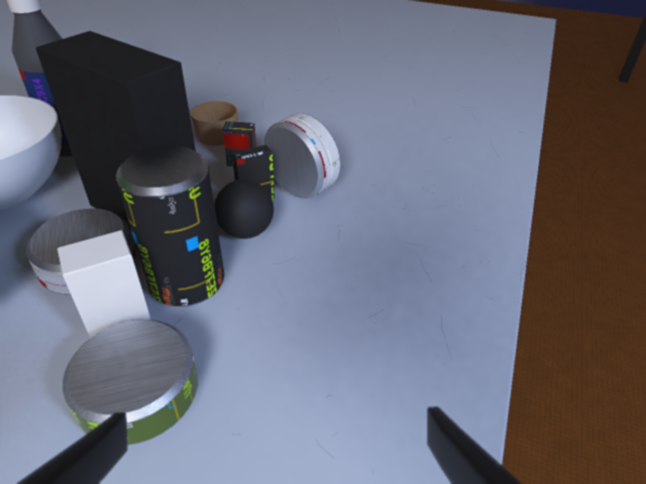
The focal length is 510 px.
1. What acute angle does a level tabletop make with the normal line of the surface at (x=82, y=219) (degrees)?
90
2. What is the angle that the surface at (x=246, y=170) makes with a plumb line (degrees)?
0
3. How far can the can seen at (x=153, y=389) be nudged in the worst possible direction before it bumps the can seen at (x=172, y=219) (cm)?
3.8
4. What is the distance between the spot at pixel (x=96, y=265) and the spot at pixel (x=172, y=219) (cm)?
6.0
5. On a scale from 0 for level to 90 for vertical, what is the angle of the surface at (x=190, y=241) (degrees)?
90
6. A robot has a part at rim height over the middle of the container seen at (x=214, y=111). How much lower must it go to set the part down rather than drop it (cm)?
3.1
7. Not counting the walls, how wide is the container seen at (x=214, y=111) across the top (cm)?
5.4
